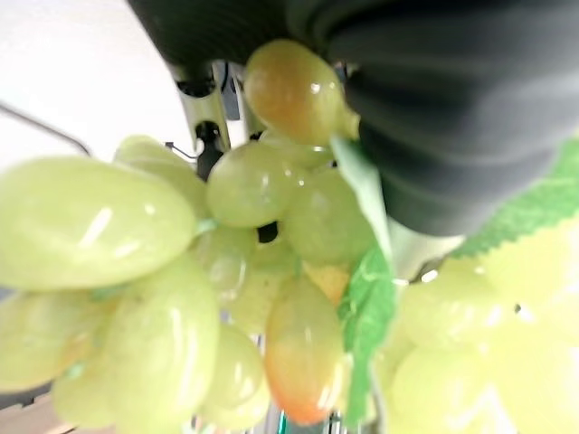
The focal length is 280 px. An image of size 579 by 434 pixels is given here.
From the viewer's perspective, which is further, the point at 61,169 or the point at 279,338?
the point at 279,338

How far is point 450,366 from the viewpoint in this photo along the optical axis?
3.72 inches

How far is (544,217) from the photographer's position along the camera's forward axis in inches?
3.29

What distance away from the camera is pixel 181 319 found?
7.2 centimetres

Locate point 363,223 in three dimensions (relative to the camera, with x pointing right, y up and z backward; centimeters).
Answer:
(2.0, 0.3, -8.5)

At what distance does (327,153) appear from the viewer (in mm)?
90

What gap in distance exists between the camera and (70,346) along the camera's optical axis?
0.076 metres

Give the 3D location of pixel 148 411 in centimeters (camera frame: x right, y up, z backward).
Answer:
(-3.5, -4.2, -6.7)

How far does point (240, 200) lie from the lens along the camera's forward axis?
0.279ft

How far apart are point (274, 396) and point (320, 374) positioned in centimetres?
1.9

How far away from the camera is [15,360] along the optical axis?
0.072 metres

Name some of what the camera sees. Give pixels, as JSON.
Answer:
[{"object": "grapes", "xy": [181, 271]}]

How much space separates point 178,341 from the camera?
0.070 m

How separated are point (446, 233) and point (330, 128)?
1.65 inches

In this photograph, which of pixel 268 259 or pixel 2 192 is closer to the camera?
pixel 2 192

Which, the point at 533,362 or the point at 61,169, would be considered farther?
the point at 533,362

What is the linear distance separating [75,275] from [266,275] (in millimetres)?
54

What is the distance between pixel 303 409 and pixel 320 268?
0.138 feet
